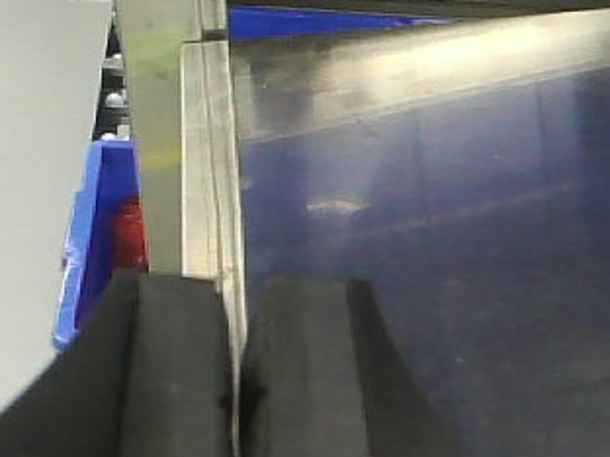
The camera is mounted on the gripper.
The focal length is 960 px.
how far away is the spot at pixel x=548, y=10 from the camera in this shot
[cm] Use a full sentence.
The depth of the spot at pixel x=548, y=10 is 59 cm.
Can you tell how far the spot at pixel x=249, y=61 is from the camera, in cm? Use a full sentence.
Relative to the camera, the spot at pixel x=249, y=61 sits at a depth of 50 cm.
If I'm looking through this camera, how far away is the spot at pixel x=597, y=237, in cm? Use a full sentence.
Along the camera's viewing axis, the spot at pixel x=597, y=237 is 38 cm out.
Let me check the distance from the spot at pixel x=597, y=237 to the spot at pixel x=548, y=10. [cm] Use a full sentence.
Measured point to point, the spot at pixel x=597, y=237 and the spot at pixel x=548, y=10 are 26 cm apart.
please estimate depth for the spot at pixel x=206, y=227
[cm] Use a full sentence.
From where the picture was taken, the spot at pixel x=206, y=227 is about 37 cm away.
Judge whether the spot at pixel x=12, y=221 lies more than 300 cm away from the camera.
nope
